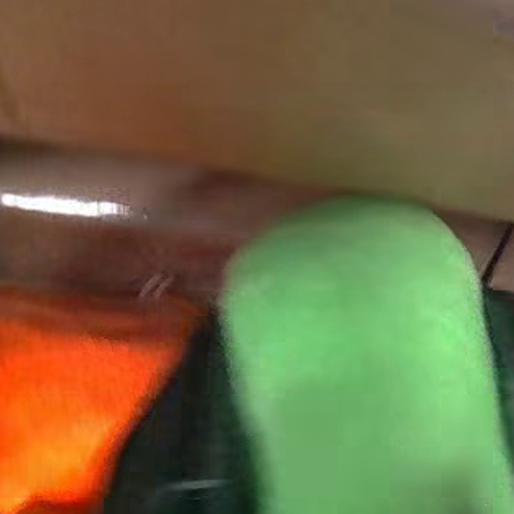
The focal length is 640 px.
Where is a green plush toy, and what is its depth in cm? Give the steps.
Location: (362, 368)
Endpoints: (243, 421), (497, 401)
Size in pixels = √((497 − 243)² + (421 − 401)²) = 255 px
Physical size ≈ 2.9 cm
Distance from the camera = focal length × physical size ÷ size in pixels = 640 × 2.9 ÷ 255 = 7.3 cm
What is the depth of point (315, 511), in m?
0.07
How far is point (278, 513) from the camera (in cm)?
6.9
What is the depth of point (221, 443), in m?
0.07
